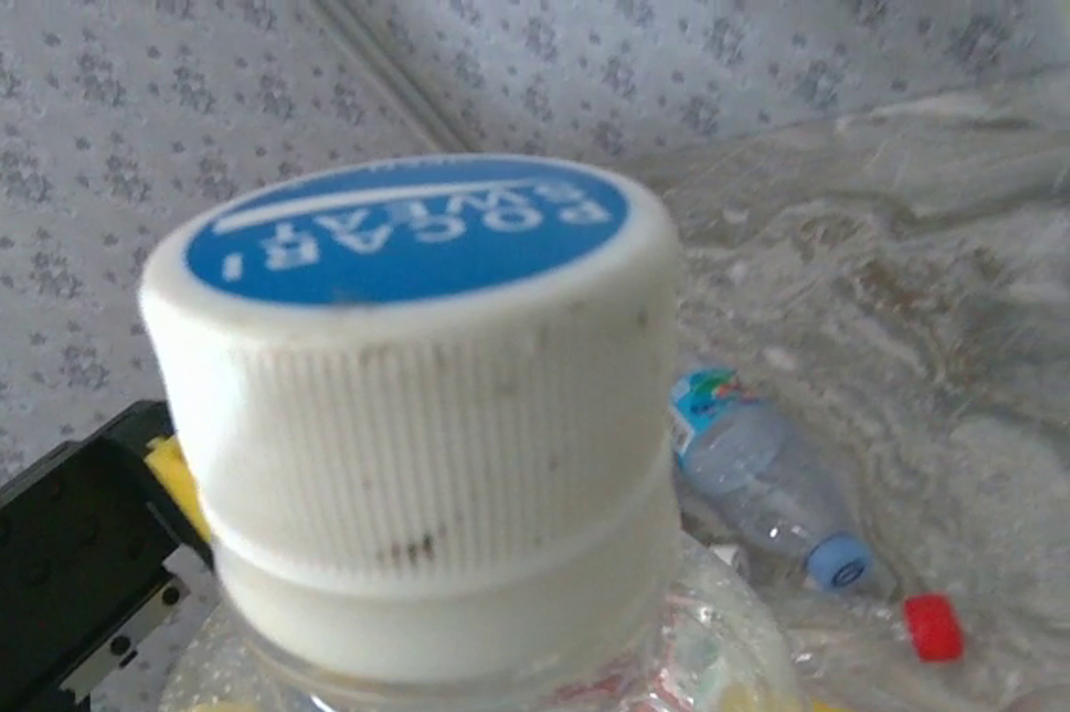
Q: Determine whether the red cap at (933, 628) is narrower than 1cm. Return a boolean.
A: false
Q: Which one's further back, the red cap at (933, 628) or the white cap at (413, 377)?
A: the red cap
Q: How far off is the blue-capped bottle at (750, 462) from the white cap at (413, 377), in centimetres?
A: approx. 43.1cm
